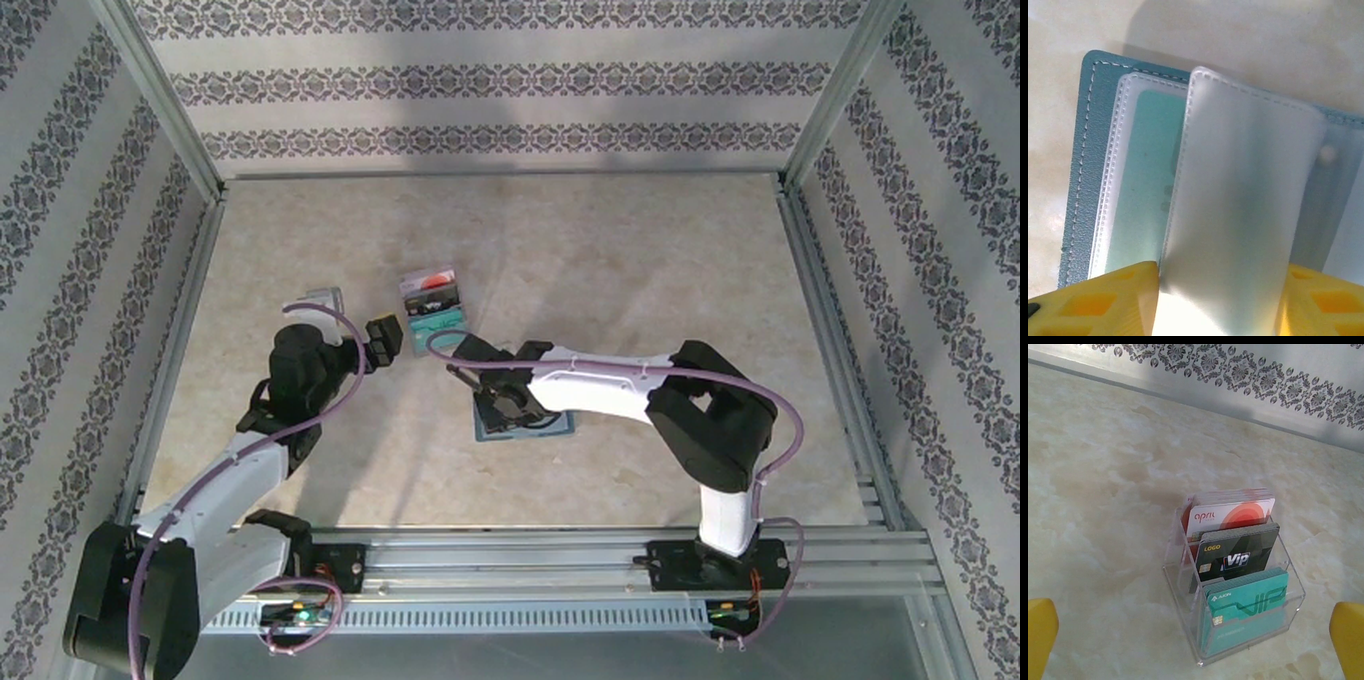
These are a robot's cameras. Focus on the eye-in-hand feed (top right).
Query: Which way, up or down in the wrist camera picture, should the jaws move so they point straight at the blue-grey card holder at (1079, 154)?
Result: Up
Query: How far does the camera sit from the teal card at (1146, 175), in centimeters?
Result: 9.3 centimeters
Query: Would the blue-grey card holder at (1079, 154) remain out ahead of the end effector after it moves 4 centimeters forward?
Result: No
